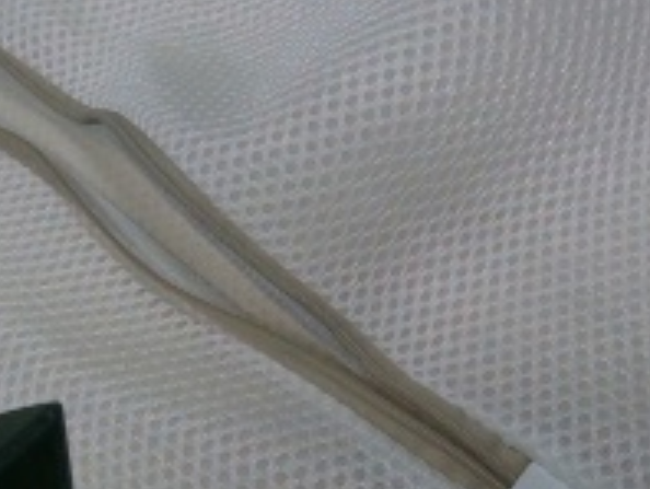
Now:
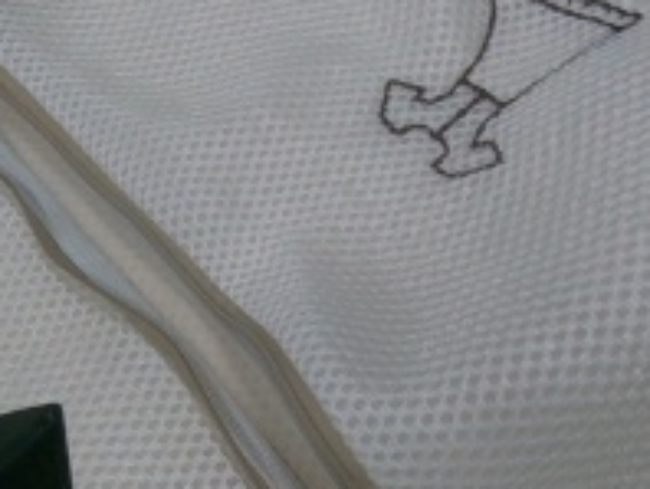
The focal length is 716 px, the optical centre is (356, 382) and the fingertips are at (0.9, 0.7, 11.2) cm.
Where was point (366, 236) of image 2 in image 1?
[207, 29]
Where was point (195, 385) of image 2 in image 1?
[58, 181]
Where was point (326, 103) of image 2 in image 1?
out of view
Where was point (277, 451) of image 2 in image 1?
[139, 224]
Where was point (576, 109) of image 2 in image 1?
out of view
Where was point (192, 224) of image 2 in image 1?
[39, 44]
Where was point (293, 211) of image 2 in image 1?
[137, 20]
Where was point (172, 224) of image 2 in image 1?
[20, 49]
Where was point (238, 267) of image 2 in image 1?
[88, 74]
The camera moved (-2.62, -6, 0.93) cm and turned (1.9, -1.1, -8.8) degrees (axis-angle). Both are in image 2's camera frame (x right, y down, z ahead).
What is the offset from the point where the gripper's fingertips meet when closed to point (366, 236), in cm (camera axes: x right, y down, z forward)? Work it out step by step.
Match in image 1: (207, 29)
Lens distortion: small
Corrected for the turn = (207, 29) rotated by (-1.9, 1.1, 8.8) degrees = (276, 42)
Parallax in y = 42 - 236 = -194 px
Pixels from centre = 42 - 382 = -340 px
Depth = (focal length × move down - pixels from centre × move ahead) / parallax = (716 × (-6) - (-340) × 0.93) / (-194) = (-4296 - (-316.2)) / (-194) = -3979.8 / (-194) = 20.5 cm
Right of the camera = (x - centre x) × depth / focal length = (366 - 356) × 20.5 / 716 = 0.3 cm
Down from the camera = (y - centre y) × depth / focal length = (236 - 382) × 20.5 / 716 = -4.2 cm
From the fingertips = (right, down, depth) - fingertips = (0.3, -4.2, 20.5) - (0.9, 0.7, 11.2) = (-0.6, -4.9, 9.3) cm
Would closing now pinch that exact spot? no
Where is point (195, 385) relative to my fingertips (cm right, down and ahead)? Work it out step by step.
Match in image 1: (58, 181)
Lens distortion: small
Corrected for the turn = (58, 181) rotated by (-1.9, 1.1, 8.8) degrees = (108, 166)
Parallax in y = 166 - 385 = -219 px
Pixels from centre = 166 - 382 = -216 px
Depth = (focal length × move down - pixels from centre × move ahead) / parallax = (716 × (-6) - (-216) × 0.93) / (-219) = (-4296 - (-200.88)) / (-219) = -4095.12 / (-219) = 18.7 cm
Right of the camera = (x - centre x) × depth / focal length = (195 - 356) × 18.7 / 716 = -4.2 cm
Down from the camera = (y - centre y) × depth / focal length = (385 - 382) × 18.7 / 716 = 0.1 cm
From the fingertips = (right, down, depth) - fingertips = (-4.2, 0.1, 18.7) - (0.9, 0.7, 11.2) = (-5.1, -0.6, 7.5) cm
Would closing now pinch that exact spot? no
